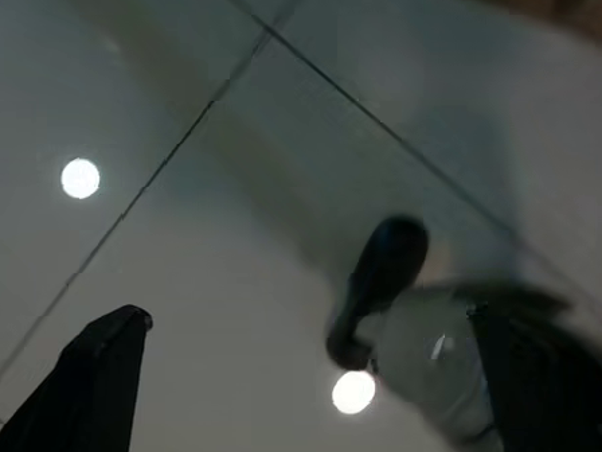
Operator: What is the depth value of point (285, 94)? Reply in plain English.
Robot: Point (285, 94) appears at a camera distance of 612 millimetres.
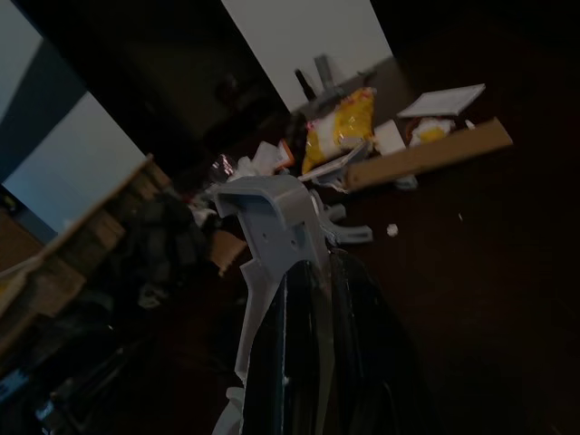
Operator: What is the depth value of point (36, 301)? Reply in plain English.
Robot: Point (36, 301) appears at a camera distance of 369 millimetres.
